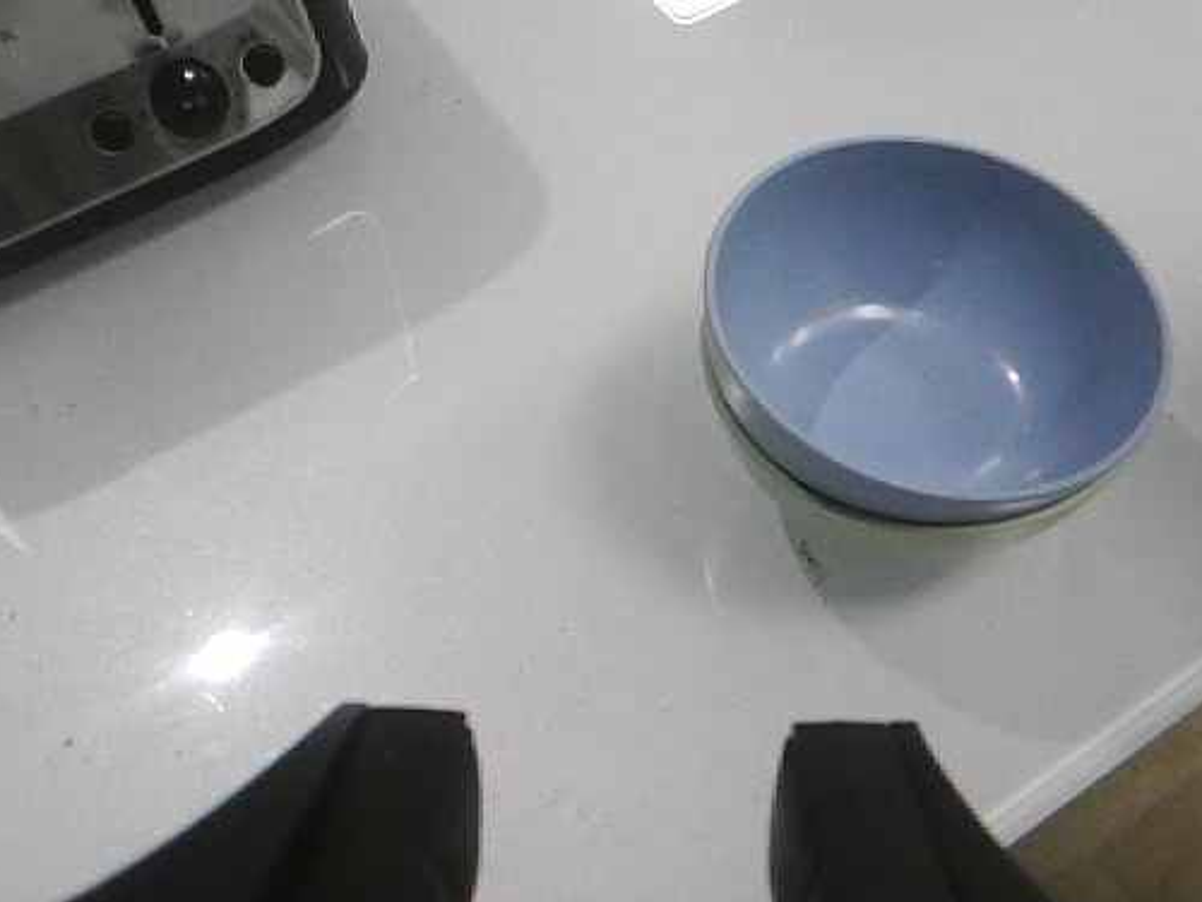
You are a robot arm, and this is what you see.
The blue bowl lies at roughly 39.2 centimeters from the camera.
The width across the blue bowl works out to 13.3 centimeters.
